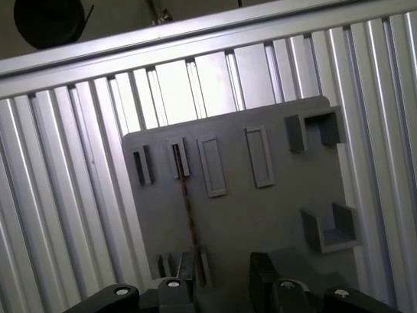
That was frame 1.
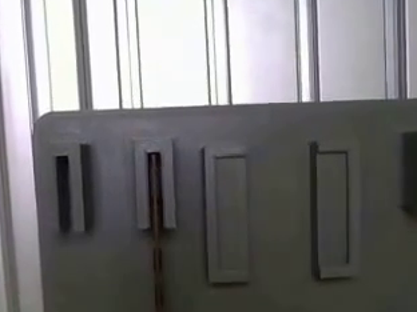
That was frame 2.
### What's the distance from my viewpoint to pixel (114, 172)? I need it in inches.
8.8 inches

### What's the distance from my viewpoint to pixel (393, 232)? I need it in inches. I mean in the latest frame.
9.3 inches

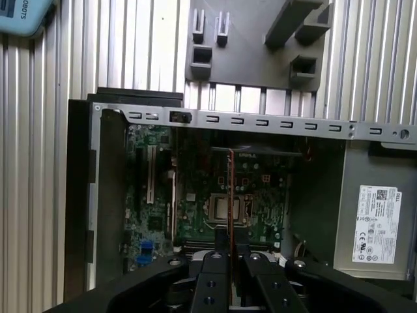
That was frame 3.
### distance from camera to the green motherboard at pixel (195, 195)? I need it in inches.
15.5 inches

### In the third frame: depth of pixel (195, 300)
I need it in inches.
3.0 inches

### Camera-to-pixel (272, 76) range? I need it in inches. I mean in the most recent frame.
15.3 inches

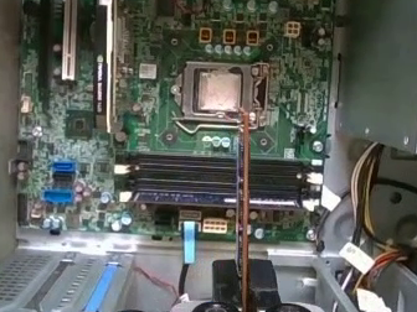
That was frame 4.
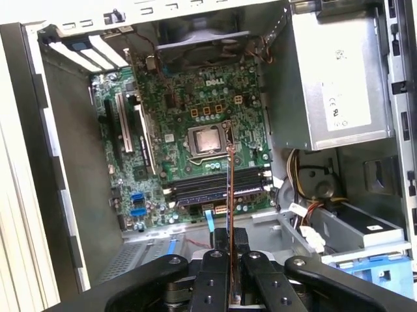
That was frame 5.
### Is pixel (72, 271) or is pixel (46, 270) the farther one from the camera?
Pixel (46, 270)

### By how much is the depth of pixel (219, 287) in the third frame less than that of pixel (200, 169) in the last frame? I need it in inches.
12.0 inches

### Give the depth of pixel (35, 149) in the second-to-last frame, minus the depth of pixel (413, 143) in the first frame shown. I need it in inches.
2.9 inches

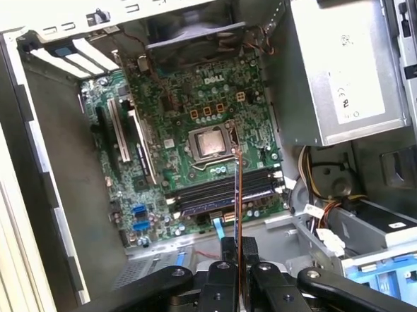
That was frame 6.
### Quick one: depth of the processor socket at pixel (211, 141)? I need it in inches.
15.1 inches

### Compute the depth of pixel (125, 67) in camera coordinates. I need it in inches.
12.7 inches

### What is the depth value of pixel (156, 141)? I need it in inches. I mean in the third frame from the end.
15.3 inches

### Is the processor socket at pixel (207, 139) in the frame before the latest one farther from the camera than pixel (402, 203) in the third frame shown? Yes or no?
Yes

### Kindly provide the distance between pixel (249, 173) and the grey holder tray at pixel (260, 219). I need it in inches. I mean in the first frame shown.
1.9 inches

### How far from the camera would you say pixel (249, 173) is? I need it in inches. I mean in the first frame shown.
11.7 inches

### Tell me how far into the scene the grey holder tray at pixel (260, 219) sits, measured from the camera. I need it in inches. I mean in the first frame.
11.8 inches

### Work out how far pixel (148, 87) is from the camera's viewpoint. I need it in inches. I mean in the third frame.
15.5 inches

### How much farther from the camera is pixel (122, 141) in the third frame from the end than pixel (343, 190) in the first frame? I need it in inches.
3.3 inches

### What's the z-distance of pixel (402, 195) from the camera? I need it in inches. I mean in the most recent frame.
10.9 inches

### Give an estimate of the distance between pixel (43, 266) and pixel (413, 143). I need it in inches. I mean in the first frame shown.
15.7 inches

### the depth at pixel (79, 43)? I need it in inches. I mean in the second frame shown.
9.2 inches

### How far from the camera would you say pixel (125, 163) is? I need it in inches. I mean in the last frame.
15.3 inches

